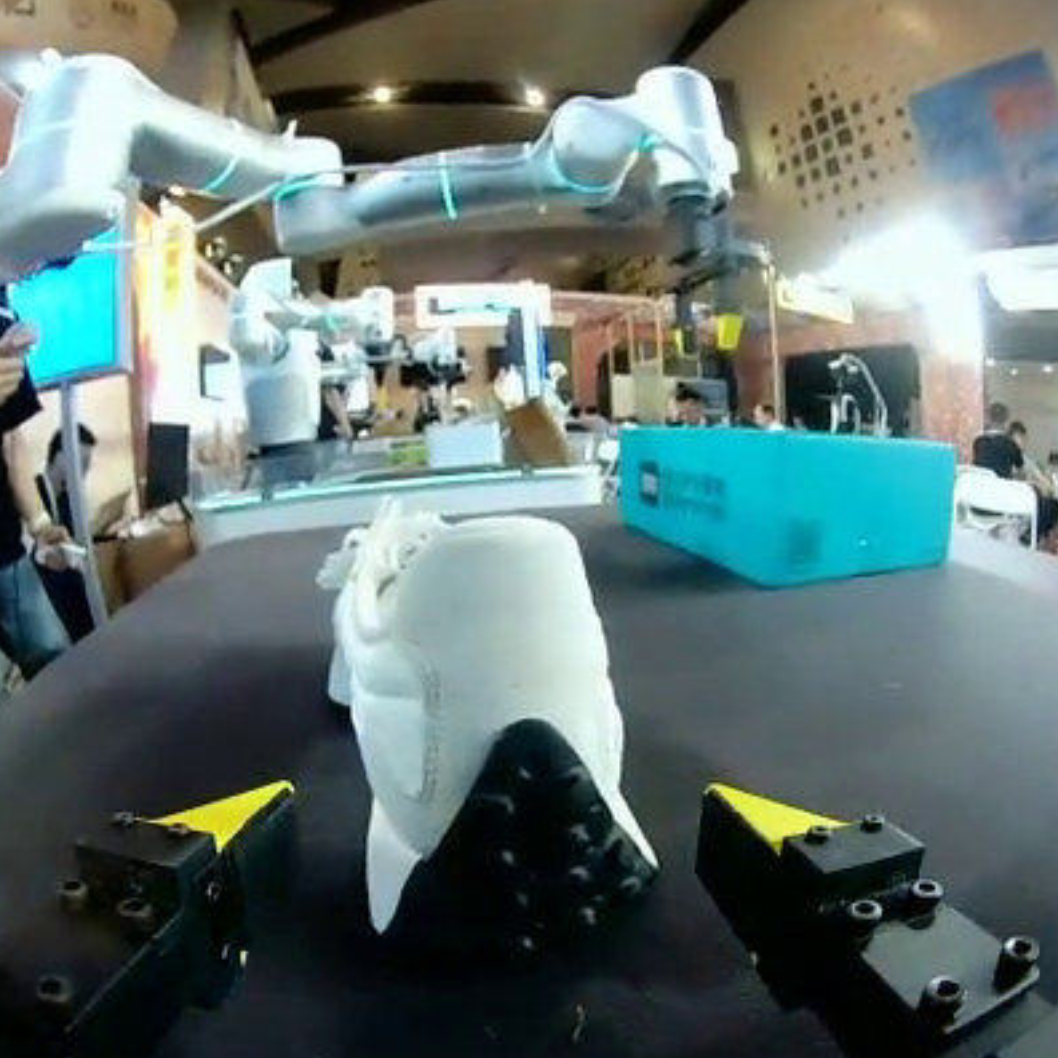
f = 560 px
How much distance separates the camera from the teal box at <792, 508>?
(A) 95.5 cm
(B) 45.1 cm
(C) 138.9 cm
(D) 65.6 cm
(B)
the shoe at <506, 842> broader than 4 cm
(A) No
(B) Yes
(B)
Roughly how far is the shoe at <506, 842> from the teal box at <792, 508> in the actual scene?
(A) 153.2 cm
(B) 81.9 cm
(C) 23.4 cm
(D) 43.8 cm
(D)
